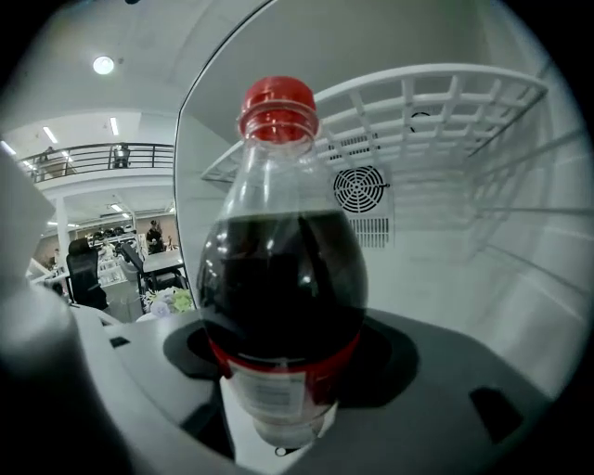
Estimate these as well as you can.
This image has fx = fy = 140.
(1) does the round fan grille located at column 357, row 189 sit further than 40 cm away from the lens
Solution: No.
(2) How far into the scene is the point at column 204, row 147, counting from the camera (cm)? Number only.
Solution: 18.0
(3) Which sits closer to the camera, the point at column 368, row 217 or the point at column 162, row 222, in this frame?
Solution: point at column 368, row 217
